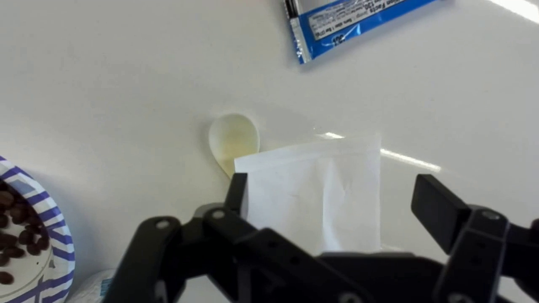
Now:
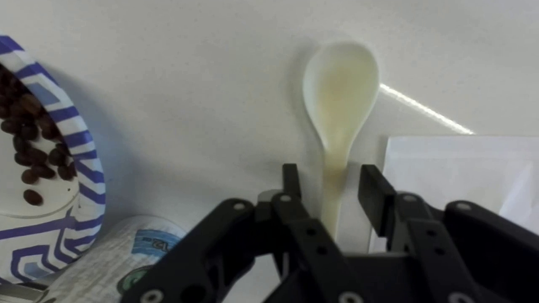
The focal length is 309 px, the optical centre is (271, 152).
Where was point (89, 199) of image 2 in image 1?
[61, 258]
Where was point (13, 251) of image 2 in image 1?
out of view
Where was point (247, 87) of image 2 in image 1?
[171, 153]
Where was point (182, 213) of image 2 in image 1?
hidden
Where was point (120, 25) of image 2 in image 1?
[71, 129]
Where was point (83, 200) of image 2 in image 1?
[56, 260]
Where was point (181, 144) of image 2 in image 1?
[129, 205]
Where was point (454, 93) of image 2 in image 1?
[309, 132]
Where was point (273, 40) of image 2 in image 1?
[183, 120]
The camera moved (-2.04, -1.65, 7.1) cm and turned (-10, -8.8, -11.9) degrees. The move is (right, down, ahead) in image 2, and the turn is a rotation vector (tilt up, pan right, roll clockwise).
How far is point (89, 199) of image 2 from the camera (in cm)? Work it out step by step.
Match in image 1: (61, 258)
Lens distortion: small
Without the rotation = (61, 258) rotated by (10, 8.8, 11.9) degrees = (119, 159)
Disparity in y = 159 − 199 = -40 px
Pixels from centre = 159 − 152 = 7 px
Depth = (focal length × move down − pixels from centre × move ahead) ÷ disparity = (309 × (-1.65) − 7 × 7.1) ÷ (-40) = (-509.85 − 49.7) ÷ (-40) = -559.55 ÷ (-40) = 14.0 cm
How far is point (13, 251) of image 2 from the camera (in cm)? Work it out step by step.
Match in image 1: out of view, so can't triangulate
Depth by eye ≈ 17.2 cm
